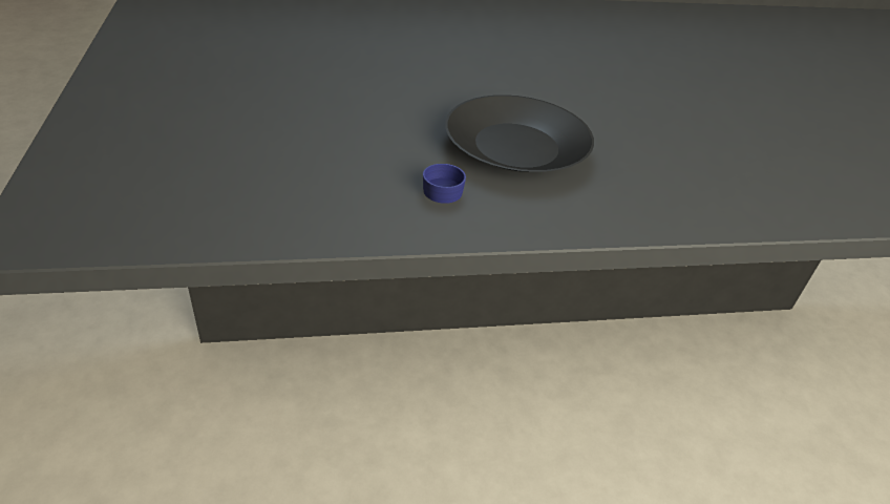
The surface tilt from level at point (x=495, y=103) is 32 deg.
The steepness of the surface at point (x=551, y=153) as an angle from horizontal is 2 deg.
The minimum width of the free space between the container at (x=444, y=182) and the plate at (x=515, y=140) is 2.7cm.
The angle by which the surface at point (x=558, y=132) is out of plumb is 64 deg.
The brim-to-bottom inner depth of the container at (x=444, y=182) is 1.8cm.
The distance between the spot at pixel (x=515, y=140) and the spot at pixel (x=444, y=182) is 13.7cm.
